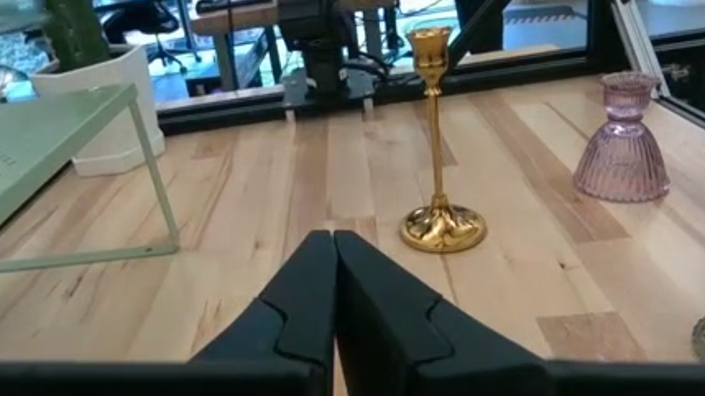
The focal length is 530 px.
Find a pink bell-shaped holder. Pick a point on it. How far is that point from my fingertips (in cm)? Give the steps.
Where the fingertips would meet: at (335, 259), depth ≈ 11.0 cm
Pink bell-shaped holder: at (620, 174), depth ≈ 42.7 cm
Ahead = object depth - fingertip depth = 42.7 - 11.0 = 31.7 cm
Right of the fingertips ≈ 26.0 cm
Down from the fingertips ≈ -1.2 cm
Total distance = √(ahead² + right² + down²) = √(31.7² + 26.0² + (-1.2)²) = 41.0 cm
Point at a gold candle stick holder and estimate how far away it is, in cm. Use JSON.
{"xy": [444, 227], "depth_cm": 42.1}
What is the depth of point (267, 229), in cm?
49.5
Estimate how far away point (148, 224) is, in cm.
54.6
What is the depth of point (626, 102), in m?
0.418
